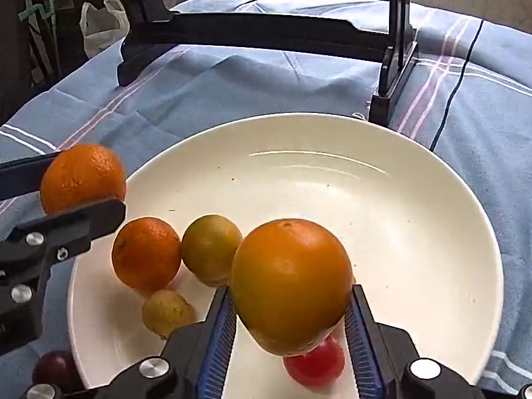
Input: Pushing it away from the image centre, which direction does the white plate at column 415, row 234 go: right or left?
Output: Right
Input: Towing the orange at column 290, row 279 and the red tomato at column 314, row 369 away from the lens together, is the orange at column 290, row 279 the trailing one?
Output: Yes
